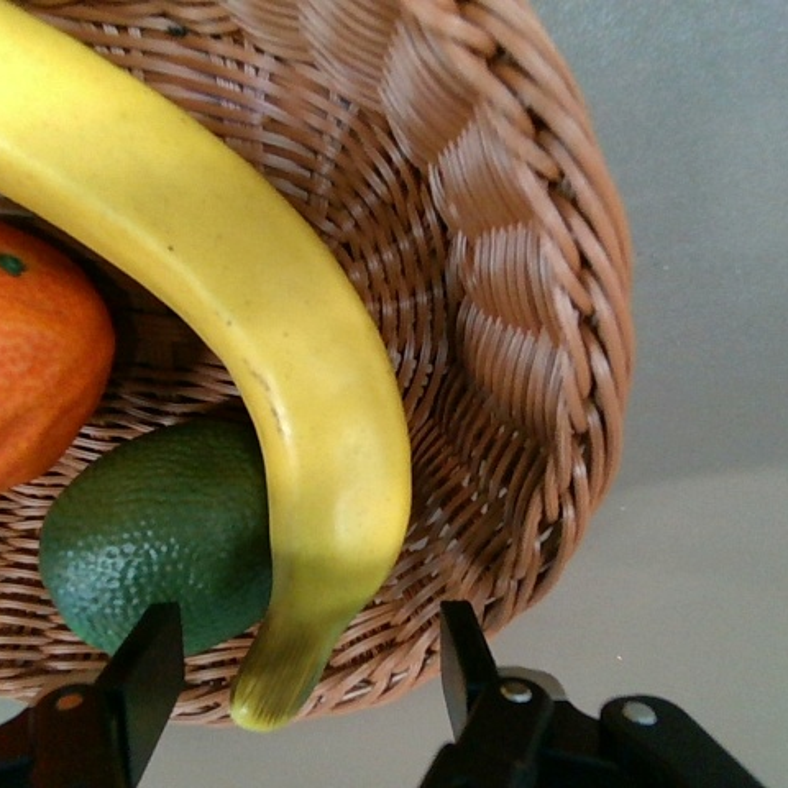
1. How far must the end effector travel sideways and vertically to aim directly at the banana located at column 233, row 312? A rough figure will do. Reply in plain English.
Approximately 15 millimeters to the left and 80 millimeters up.
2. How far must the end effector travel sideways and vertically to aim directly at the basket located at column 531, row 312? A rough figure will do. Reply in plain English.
Approximately 49 millimeters to the right and 80 millimeters up.
